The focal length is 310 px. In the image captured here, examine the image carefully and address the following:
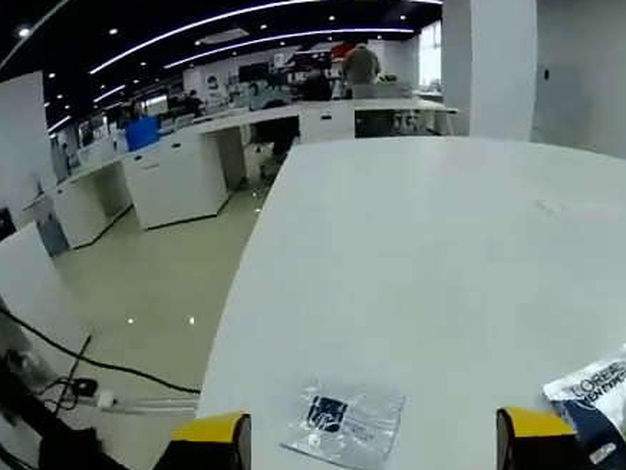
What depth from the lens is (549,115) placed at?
2.257 metres

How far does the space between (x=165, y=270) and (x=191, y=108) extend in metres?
3.544

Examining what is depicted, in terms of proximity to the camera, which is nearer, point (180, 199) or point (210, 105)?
point (180, 199)

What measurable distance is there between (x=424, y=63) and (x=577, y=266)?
5.254m

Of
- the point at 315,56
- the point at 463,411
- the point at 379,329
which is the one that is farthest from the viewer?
the point at 315,56

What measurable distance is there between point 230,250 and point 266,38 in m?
4.507

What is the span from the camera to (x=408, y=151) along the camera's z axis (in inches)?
26.90

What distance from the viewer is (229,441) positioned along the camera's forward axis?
0.258 ft

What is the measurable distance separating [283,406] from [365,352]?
70 millimetres

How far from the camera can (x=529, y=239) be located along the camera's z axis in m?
0.297

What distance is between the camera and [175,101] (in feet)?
14.139

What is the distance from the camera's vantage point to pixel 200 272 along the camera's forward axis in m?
1.697

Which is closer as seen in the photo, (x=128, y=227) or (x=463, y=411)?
(x=463, y=411)

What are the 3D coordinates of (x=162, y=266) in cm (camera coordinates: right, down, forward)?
(-100.3, 17.4, 183.3)

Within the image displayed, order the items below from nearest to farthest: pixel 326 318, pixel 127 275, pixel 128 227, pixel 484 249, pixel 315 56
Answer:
pixel 326 318 → pixel 484 249 → pixel 127 275 → pixel 128 227 → pixel 315 56

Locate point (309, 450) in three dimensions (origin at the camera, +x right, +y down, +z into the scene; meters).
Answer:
(-0.007, 0.121, 0.142)

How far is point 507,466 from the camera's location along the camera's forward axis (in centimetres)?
5.5

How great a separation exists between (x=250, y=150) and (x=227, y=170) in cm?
70.1

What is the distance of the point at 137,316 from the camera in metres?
1.424

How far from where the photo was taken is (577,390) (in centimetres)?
12.3

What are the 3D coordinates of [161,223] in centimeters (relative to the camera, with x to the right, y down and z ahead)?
(-131.7, -13.5, 239.8)

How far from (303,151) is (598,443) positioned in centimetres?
80.8

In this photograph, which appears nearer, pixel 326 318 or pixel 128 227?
pixel 326 318
